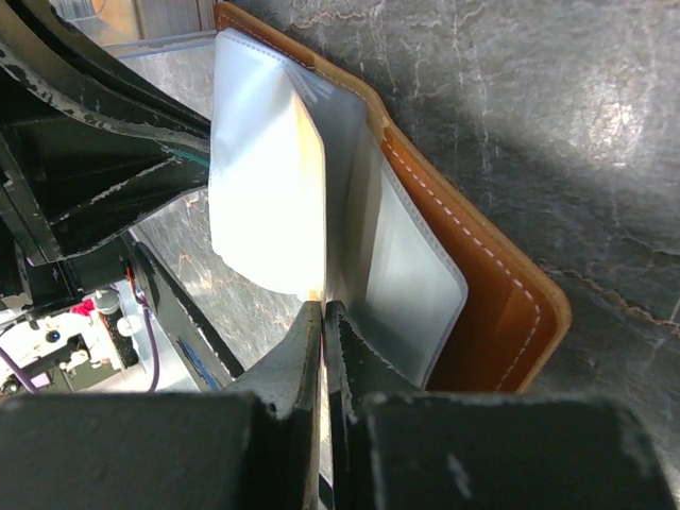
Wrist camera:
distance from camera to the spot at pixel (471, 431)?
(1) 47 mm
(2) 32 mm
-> 2
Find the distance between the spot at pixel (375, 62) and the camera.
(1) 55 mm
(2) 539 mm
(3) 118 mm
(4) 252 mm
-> 3
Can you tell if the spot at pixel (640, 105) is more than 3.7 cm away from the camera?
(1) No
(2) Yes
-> 2
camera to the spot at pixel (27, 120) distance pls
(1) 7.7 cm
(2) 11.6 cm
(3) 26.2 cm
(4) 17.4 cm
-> 2
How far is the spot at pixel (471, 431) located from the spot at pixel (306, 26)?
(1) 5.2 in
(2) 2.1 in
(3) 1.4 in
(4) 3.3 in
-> 1
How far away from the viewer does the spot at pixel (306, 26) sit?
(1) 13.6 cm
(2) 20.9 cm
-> 1
